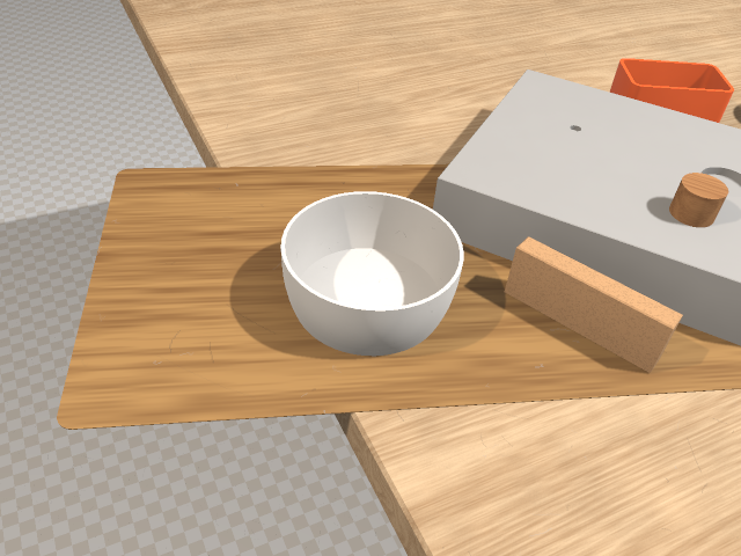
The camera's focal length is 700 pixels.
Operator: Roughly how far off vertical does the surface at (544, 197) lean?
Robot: About 90°
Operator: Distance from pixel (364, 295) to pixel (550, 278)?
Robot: About 112 mm
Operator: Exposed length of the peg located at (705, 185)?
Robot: About 22 mm
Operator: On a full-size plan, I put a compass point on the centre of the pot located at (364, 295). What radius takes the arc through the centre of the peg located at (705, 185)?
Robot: About 209 mm
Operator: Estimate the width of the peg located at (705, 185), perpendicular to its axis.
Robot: About 28 mm
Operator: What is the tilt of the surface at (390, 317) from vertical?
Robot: About 1°
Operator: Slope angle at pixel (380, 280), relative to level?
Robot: About 0°
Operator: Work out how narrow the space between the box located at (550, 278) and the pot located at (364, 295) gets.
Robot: About 35 mm
